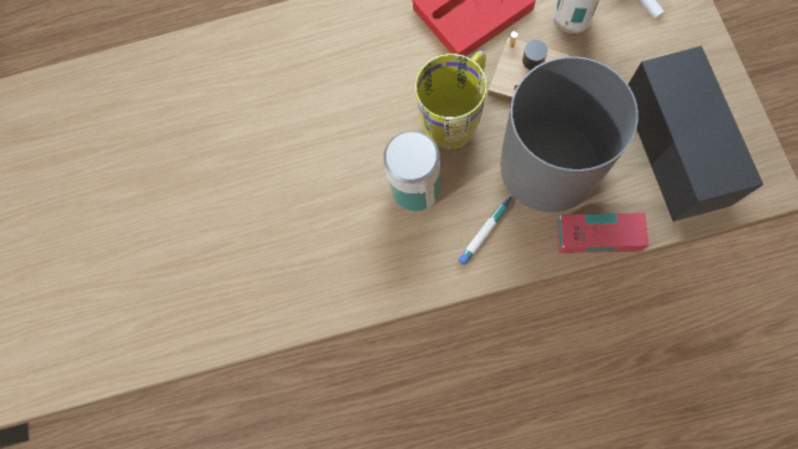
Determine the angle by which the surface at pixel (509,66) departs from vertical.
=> Approx. 90 deg.
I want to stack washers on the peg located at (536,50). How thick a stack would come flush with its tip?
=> Approx. 2.7 cm.
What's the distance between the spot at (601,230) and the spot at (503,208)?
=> Approx. 12.5 cm.
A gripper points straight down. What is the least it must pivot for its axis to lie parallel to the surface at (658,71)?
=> Approx. 90 deg.
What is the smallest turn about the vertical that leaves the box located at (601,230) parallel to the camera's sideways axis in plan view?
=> Approx. 0 deg.
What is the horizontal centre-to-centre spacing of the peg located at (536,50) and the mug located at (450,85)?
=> Approx. 14.6 cm.
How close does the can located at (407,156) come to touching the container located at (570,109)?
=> Approx. 8.1 cm.
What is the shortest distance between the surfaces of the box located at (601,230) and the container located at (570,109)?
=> Approx. 1.1 cm.
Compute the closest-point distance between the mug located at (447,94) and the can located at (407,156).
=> Approx. 2.7 cm.
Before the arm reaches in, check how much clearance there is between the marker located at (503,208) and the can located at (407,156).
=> Approx. 7.1 cm.
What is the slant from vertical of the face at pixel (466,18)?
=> Approx. 90 deg.
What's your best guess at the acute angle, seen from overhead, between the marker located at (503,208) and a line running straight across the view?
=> Approx. 52 deg.
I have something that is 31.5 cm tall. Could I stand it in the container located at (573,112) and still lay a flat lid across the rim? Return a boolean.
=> False
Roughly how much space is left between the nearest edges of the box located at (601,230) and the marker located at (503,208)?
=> Approx. 6.5 cm.
